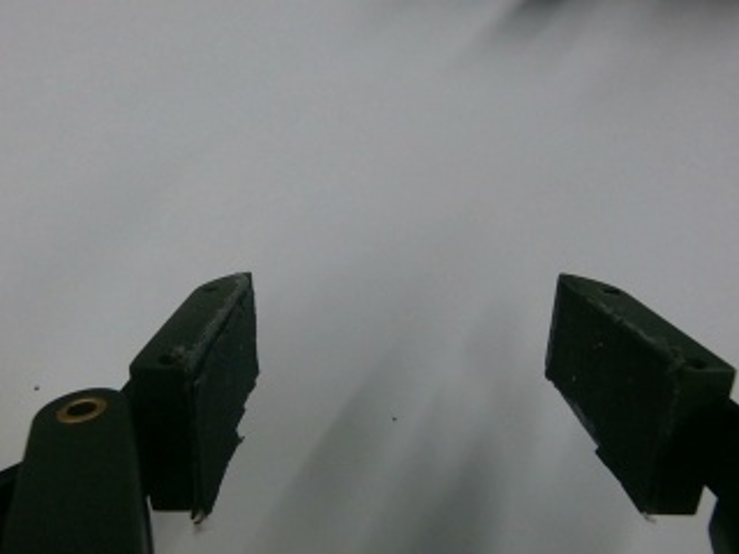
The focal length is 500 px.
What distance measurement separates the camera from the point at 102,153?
20.3cm

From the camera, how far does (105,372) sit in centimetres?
14.5

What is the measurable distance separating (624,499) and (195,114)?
0.684 ft

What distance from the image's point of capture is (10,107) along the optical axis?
22.3 cm

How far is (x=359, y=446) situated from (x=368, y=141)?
0.400ft

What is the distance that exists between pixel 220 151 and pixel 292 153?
0.097ft

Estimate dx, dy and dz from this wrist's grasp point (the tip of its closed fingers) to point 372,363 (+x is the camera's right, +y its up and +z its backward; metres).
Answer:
(-0.007, -0.017, -0.031)

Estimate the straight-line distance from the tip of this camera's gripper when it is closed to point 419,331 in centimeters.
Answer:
3.9

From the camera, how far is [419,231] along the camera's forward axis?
6.83 inches

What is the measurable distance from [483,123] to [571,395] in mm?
143

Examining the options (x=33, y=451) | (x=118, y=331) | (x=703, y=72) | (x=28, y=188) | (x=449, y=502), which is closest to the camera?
(x=33, y=451)

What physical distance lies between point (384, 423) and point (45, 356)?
0.104 meters

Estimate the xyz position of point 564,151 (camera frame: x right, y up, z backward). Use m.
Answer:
(0.076, 0.049, -0.196)

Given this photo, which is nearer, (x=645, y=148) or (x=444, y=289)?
(x=444, y=289)

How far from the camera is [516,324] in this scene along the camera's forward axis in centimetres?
15.2

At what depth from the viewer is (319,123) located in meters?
0.210

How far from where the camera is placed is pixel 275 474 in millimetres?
127

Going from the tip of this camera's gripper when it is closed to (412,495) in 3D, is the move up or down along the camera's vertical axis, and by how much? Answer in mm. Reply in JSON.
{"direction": "down", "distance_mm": 46}

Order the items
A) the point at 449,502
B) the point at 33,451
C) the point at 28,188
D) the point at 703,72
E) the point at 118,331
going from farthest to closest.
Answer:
the point at 703,72 > the point at 28,188 > the point at 118,331 > the point at 449,502 > the point at 33,451

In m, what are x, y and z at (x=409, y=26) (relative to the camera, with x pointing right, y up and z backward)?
(0.020, 0.127, -0.254)

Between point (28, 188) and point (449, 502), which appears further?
point (28, 188)

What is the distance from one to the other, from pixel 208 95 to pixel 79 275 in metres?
0.103

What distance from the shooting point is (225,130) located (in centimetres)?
20.9

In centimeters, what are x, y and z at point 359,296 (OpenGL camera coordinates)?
(-0.3, -0.6, -15.9)

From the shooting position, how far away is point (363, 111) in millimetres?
214

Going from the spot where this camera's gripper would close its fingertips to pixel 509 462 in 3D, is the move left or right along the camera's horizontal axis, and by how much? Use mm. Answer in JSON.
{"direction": "right", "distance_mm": 28}

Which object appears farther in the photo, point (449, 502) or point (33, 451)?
point (449, 502)
